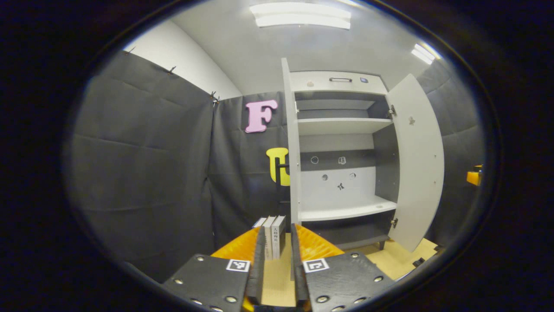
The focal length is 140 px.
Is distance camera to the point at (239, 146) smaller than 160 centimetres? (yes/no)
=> Yes
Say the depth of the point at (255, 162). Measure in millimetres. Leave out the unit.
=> 795
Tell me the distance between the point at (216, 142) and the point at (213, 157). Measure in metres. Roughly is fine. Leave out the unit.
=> 0.11
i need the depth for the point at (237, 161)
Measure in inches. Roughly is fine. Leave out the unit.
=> 33
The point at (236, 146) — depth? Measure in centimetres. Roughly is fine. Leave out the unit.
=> 83
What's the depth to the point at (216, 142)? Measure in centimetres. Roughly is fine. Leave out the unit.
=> 85
